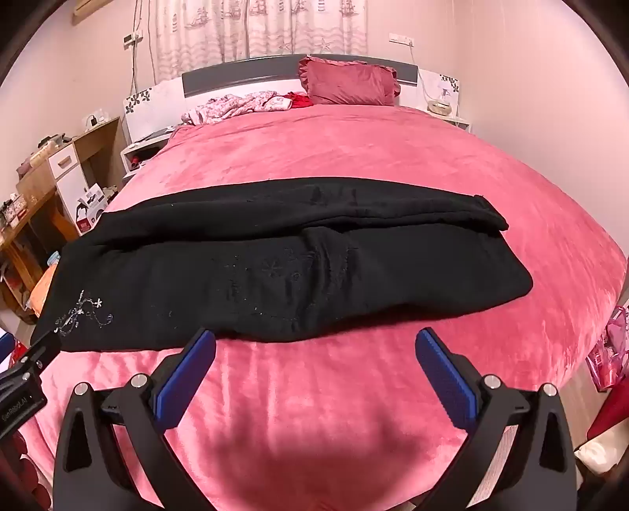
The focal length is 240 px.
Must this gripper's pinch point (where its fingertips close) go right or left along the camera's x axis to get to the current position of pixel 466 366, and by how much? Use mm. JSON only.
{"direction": "right", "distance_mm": 59}

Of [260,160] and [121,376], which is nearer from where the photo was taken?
[121,376]

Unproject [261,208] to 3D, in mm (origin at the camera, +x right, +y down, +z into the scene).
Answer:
(-67, -72, 307)

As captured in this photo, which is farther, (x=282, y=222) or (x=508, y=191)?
(x=508, y=191)

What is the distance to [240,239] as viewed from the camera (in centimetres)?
30.9

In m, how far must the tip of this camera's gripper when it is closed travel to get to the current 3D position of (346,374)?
0.098

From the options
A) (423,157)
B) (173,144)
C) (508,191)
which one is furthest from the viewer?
(173,144)

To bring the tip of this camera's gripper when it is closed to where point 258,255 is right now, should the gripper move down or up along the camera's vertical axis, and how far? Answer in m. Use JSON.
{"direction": "up", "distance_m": 0.047}

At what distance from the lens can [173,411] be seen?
0.204 ft

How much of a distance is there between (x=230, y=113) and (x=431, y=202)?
134.9 centimetres

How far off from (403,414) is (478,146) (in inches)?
42.47

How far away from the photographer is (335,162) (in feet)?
1.696

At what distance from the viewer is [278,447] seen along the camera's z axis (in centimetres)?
15.0

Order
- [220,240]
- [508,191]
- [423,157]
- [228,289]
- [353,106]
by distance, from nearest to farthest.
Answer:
[228,289], [220,240], [508,191], [423,157], [353,106]

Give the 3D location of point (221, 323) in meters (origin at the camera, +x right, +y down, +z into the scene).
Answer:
(-0.092, 0.060, 0.225)

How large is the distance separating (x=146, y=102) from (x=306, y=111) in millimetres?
1293

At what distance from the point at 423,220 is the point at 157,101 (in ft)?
6.444

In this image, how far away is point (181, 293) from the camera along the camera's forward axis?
25.3 cm

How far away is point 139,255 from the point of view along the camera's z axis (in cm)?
29.2

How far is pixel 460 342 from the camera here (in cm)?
20.9

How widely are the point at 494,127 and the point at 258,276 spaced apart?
84.80 inches

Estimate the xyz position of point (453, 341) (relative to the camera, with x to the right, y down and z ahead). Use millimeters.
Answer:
(145, 81, 210)

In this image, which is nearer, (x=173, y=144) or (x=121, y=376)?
(x=121, y=376)

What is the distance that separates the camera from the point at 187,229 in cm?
30.3

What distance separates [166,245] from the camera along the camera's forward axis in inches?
12.11

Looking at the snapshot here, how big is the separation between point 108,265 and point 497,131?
91.04 inches

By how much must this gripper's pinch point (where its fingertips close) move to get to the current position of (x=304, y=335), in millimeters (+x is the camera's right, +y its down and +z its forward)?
(-9, 33, 95)
